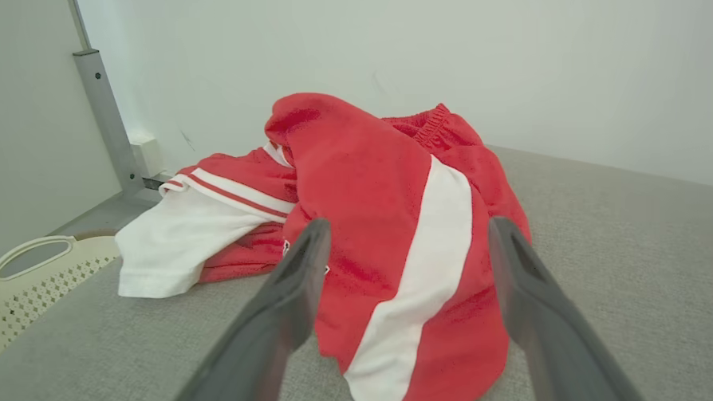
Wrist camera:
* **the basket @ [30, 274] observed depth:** 68.4 centimetres
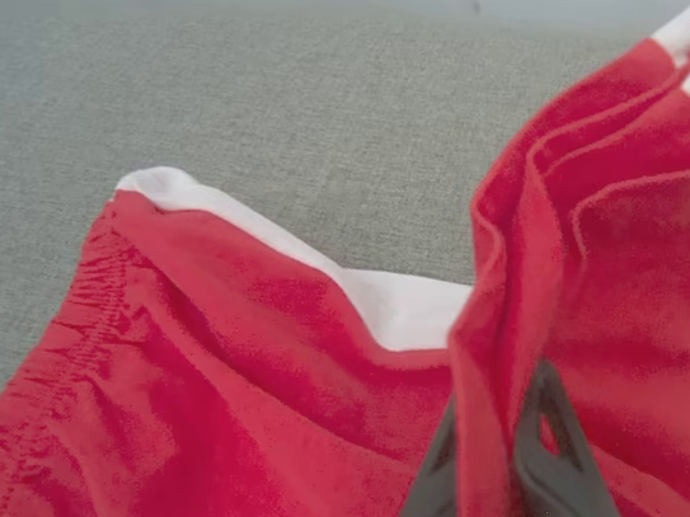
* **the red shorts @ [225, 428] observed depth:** 17.6 centimetres
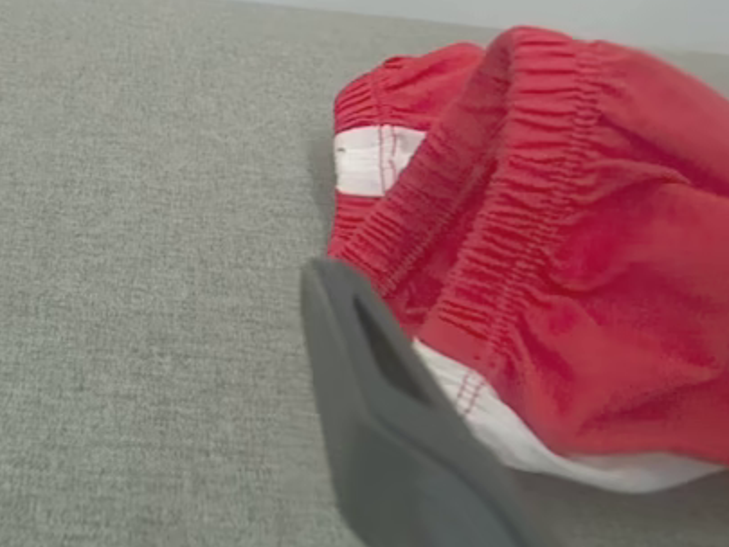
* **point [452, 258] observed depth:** 21.3 centimetres
